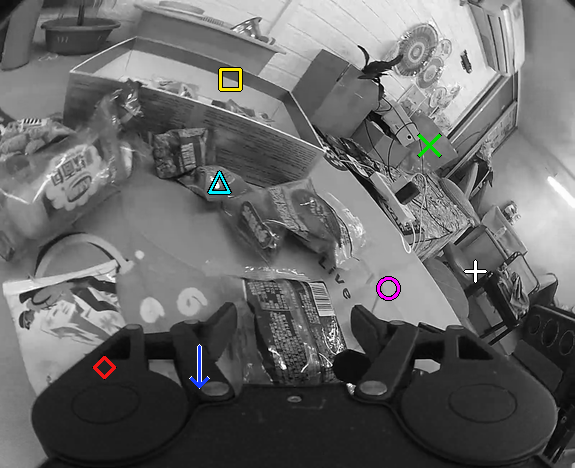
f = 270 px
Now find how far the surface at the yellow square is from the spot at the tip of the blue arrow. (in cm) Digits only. 42.2
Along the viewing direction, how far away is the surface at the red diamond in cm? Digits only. 5.7
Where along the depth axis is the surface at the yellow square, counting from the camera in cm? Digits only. 35.0
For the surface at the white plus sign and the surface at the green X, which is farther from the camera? surface at the white plus sign
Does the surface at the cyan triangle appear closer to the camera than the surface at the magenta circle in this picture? Yes.
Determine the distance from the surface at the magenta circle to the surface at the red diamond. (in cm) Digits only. 29.1
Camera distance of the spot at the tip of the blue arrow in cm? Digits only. 5.9
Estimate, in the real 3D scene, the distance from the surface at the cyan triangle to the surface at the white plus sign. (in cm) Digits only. 253.4
